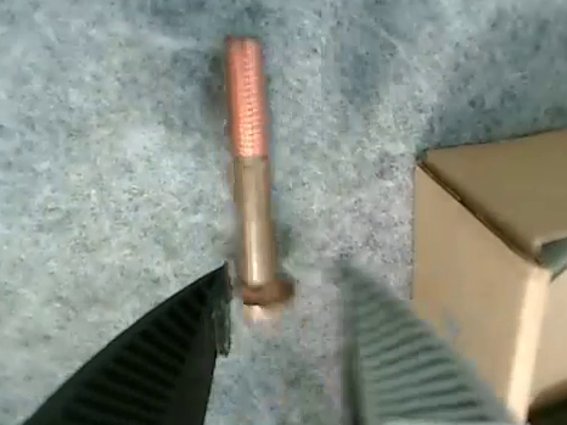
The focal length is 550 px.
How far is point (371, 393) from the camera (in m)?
0.087
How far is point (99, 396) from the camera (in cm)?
9.0
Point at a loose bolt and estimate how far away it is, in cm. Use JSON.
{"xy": [253, 190], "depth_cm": 14.9}
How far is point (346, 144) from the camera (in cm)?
15.0
